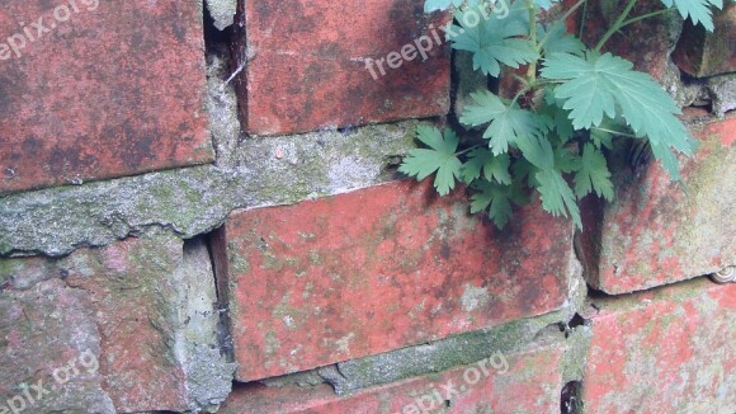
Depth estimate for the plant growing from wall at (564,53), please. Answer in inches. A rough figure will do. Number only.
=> 16
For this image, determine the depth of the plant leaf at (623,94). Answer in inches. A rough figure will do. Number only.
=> 15
